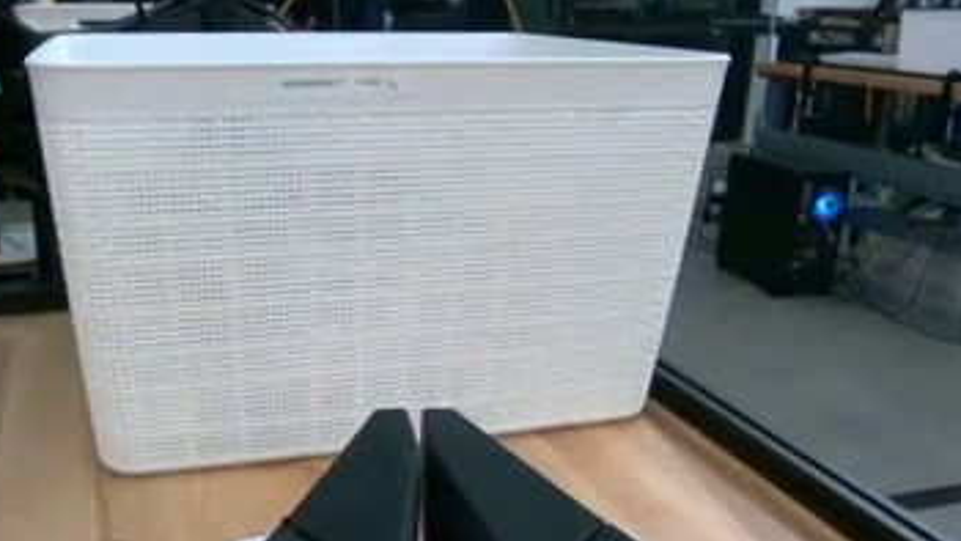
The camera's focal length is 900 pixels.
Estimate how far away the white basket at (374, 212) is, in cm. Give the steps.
Actual span ≈ 33.5 cm
Opposite edges: (61, 252), (679, 252)
Span in pixels = 679 - 61 = 618 px
Distance = focal length * actual span / span in pixels = 900 * 33.5 / 618 = 48.8 cm
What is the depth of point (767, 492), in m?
0.474
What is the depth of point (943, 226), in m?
3.356
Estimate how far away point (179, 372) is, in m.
0.463
